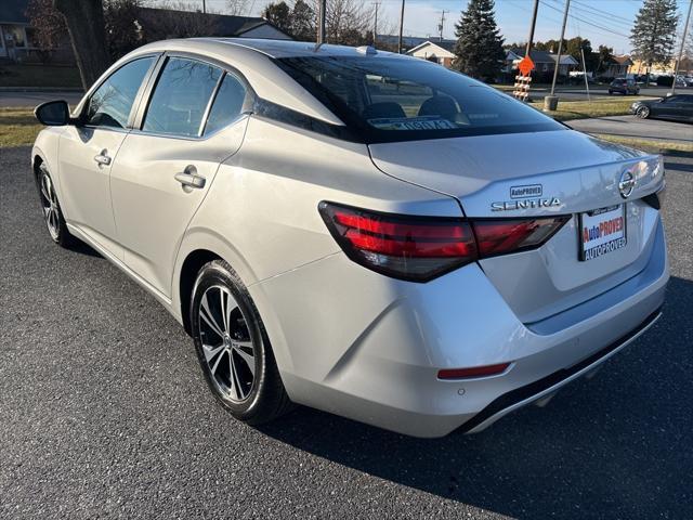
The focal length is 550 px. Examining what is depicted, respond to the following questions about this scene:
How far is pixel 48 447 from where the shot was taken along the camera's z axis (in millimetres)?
2379

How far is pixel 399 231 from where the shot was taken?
1.74 metres

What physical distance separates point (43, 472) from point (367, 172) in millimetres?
1765

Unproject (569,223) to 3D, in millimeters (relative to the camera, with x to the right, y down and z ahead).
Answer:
(786, -128, 1961)

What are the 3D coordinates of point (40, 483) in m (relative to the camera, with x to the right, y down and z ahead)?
(-1.20, 0.88, 2.18)

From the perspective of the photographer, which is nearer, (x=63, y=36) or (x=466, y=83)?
(x=466, y=83)

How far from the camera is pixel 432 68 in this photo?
3.15m

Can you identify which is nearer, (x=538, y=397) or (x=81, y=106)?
(x=538, y=397)

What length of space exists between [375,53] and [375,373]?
79.9 inches

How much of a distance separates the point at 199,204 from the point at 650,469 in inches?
87.9

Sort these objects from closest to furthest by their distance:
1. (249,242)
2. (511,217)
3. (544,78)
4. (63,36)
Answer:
(511,217)
(249,242)
(63,36)
(544,78)

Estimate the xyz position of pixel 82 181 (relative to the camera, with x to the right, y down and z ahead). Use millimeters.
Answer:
(-1752, -522, 3688)

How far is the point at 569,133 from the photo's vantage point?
2510 mm

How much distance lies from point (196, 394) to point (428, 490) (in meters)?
1.25

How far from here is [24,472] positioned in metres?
2.23

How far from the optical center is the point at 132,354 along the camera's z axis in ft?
10.3

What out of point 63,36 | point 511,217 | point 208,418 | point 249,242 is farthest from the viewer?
point 63,36

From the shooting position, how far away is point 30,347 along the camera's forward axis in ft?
10.5

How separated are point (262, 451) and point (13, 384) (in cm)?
142

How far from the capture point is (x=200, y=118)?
106 inches

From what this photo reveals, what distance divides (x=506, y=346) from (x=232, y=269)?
3.73 feet

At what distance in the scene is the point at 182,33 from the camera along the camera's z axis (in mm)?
38750

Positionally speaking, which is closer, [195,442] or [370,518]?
[370,518]
